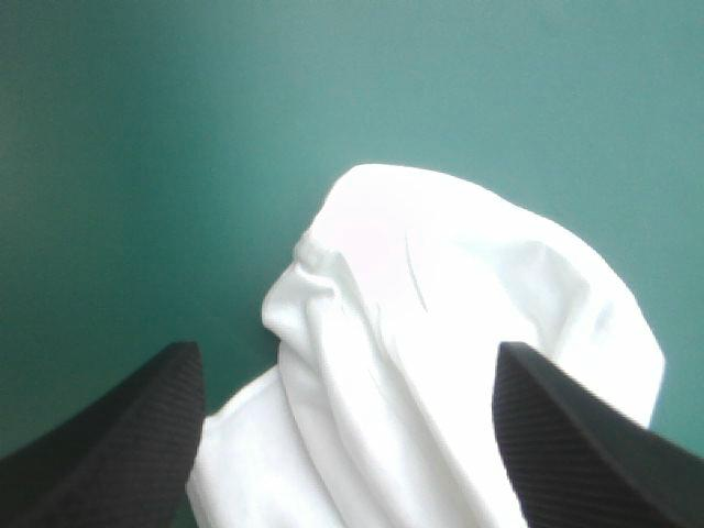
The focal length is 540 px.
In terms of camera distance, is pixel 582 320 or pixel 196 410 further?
pixel 582 320

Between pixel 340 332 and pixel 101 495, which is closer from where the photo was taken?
pixel 101 495

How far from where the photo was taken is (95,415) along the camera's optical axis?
0.281 ft

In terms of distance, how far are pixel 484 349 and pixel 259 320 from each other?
3.44 inches

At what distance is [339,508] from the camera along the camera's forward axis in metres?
0.20

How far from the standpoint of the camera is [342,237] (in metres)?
0.21

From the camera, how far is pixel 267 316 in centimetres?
20.3

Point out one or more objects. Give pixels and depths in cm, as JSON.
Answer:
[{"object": "T-shirt", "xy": [440, 331], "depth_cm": 20.9}]

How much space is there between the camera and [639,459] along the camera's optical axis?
7.4 centimetres

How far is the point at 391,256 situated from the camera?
213mm

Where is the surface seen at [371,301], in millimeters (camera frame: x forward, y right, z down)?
(206, 9, 25)

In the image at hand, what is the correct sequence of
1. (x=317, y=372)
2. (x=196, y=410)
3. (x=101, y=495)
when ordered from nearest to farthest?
(x=101, y=495), (x=196, y=410), (x=317, y=372)

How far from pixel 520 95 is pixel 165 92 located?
147 mm

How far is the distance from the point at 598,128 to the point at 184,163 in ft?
0.57

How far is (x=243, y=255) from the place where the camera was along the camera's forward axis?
0.21 m

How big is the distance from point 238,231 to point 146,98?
65mm

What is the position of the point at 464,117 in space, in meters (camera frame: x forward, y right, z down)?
(0.229, 0.049, -0.050)

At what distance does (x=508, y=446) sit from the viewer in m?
0.11
